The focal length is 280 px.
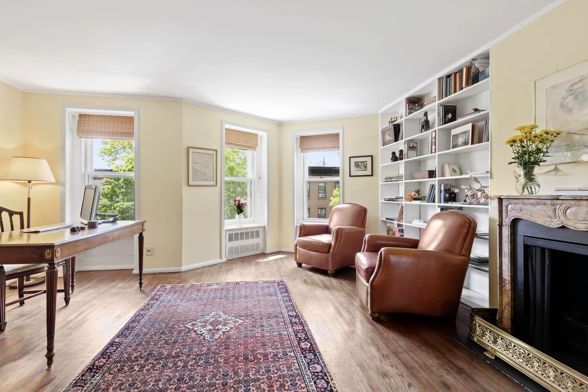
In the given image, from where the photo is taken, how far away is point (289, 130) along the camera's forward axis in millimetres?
5246

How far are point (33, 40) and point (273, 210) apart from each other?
12.1 ft

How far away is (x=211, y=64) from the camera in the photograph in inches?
115

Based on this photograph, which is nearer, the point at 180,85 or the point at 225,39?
the point at 225,39

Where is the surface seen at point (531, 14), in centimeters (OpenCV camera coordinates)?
(177, -135, 210)

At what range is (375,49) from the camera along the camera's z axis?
8.66 ft

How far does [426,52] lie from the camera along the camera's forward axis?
2.71 m

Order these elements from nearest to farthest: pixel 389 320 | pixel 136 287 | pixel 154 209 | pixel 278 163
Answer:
pixel 389 320, pixel 136 287, pixel 154 209, pixel 278 163

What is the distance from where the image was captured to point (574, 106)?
1.85 m

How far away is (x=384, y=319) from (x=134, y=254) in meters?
3.41

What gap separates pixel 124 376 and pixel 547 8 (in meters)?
3.70

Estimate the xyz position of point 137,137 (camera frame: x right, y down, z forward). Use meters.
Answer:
(-2.13, -0.80, 3.85)

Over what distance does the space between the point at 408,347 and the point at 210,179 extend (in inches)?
133

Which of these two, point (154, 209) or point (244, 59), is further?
point (154, 209)

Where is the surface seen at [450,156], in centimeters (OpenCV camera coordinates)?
(178, -45, 323)

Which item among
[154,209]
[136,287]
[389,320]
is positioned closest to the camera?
[389,320]

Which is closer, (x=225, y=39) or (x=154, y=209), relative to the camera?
(x=225, y=39)

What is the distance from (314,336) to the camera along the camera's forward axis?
2160 mm

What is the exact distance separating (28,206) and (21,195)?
1.42 ft

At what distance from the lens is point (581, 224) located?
57.5 inches

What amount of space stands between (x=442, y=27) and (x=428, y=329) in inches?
96.2

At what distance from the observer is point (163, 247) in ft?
12.9

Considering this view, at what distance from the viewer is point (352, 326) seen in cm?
234
